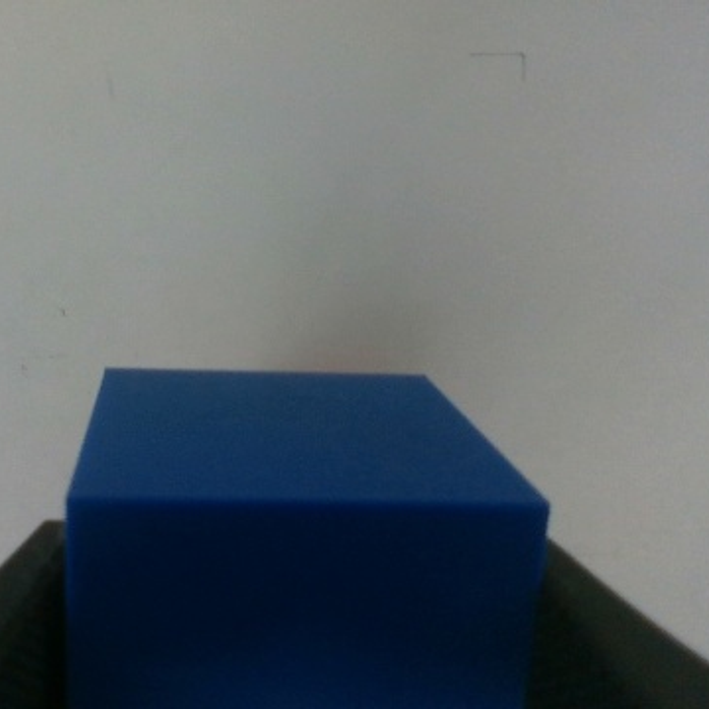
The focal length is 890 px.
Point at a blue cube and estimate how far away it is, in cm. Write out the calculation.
Position in the image: (308, 522)
Edge pixels: (67, 539), (544, 539)
Apparent size = 544 − 67 = 477 px
Actual size ≈ 5.6 cm
Depth = focal length × actual size ÷ apparent size = 890 × 5.6 ÷ 477 = 10.4 cm
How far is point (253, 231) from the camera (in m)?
0.25
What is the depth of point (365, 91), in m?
0.25
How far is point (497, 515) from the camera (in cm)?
10.6
